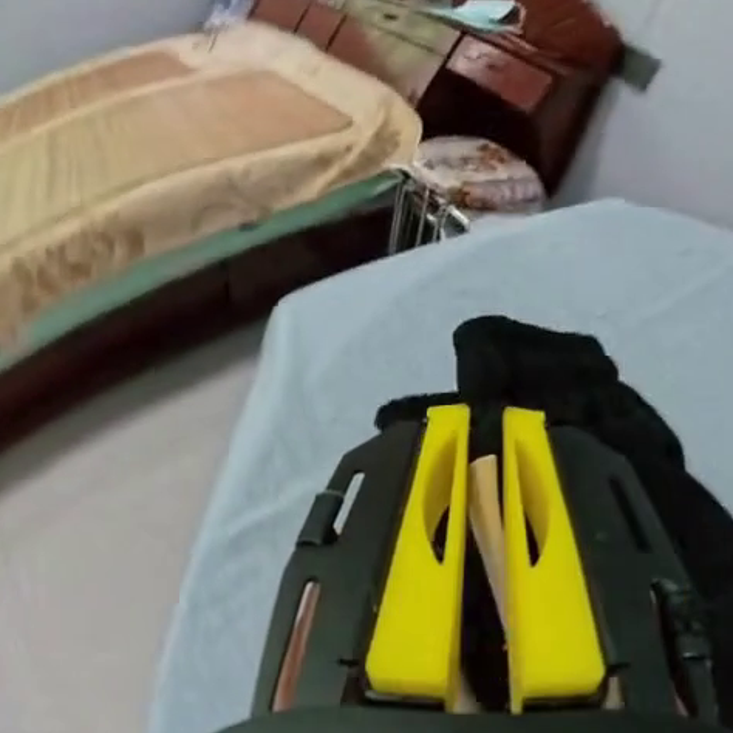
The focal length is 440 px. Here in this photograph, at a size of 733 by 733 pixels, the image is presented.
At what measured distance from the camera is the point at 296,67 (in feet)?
4.93

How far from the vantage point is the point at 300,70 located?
1.49m

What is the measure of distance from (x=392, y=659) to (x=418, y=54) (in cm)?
156.5

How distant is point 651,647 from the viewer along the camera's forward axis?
4.9 cm

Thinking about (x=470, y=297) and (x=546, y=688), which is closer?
(x=546, y=688)

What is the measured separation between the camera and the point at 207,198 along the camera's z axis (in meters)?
1.13

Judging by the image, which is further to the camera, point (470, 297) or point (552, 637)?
point (470, 297)

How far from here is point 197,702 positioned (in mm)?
223

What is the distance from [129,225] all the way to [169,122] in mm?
456

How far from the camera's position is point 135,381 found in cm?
142.2

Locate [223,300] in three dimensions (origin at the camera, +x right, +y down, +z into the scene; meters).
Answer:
(-0.510, -0.233, 1.535)

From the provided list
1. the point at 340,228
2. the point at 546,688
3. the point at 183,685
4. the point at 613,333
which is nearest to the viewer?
the point at 546,688

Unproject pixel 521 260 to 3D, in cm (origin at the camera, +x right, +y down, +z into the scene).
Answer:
(17.5, -12.7, 47.8)

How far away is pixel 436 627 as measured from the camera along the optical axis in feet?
0.21

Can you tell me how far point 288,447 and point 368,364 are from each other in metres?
0.10

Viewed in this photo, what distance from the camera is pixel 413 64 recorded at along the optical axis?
124.1cm

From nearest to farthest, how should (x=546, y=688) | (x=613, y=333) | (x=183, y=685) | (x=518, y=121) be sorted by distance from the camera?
(x=546, y=688) → (x=183, y=685) → (x=613, y=333) → (x=518, y=121)

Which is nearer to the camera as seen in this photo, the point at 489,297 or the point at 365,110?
the point at 489,297

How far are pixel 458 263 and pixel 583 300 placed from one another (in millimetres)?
146

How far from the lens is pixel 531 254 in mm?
485

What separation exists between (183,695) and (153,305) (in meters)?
1.34

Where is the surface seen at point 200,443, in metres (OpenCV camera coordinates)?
(-0.519, 0.220, 1.313)

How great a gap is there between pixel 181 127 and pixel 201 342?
27.85 inches
